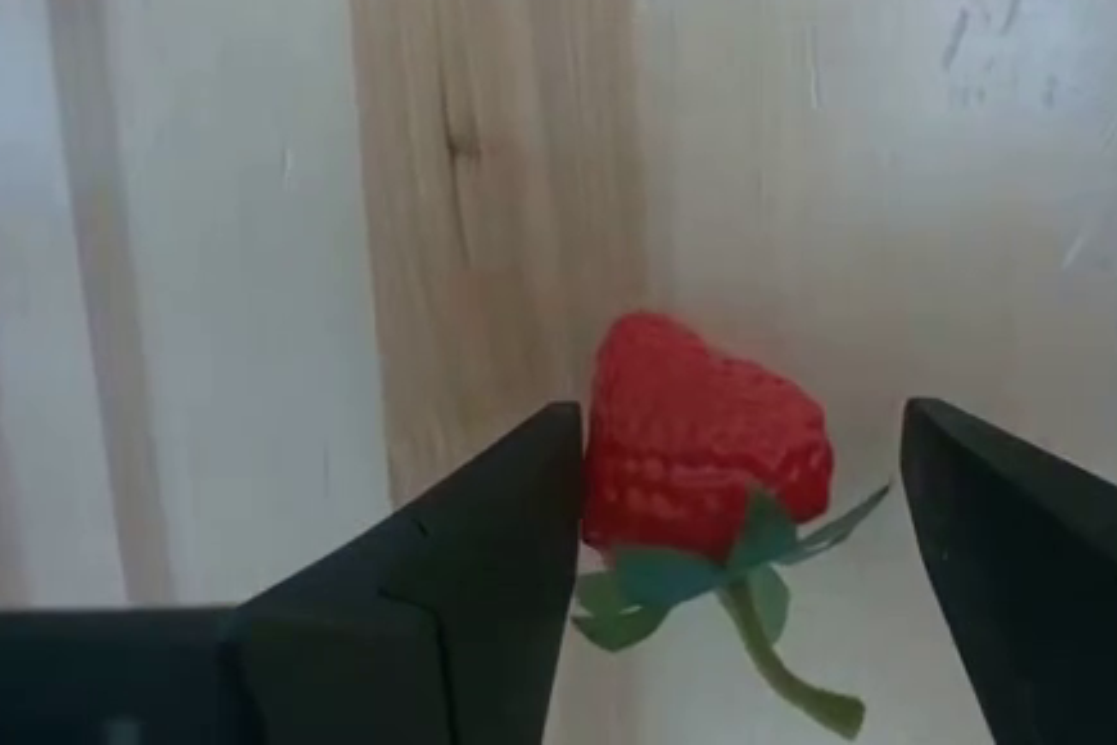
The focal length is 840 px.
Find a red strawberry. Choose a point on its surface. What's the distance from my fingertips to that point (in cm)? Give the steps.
Where the fingertips would meet: at (747, 430), depth ≈ 10.9 cm
Red strawberry: at (704, 425), depth ≈ 10.4 cm
Ahead = object depth - fingertip depth = 10.4 - 10.9 = -0.5 cm
Right of the fingertips ≈ -0.6 cm
Down from the fingertips ≈ -0.1 cm
Total distance = √(ahead² + right² + down²) = √((-0.5)² + (-0.6)² + (-0.1)²) = 0.8 cm
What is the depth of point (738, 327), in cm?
11.9
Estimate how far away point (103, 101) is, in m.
0.118
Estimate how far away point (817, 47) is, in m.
0.112
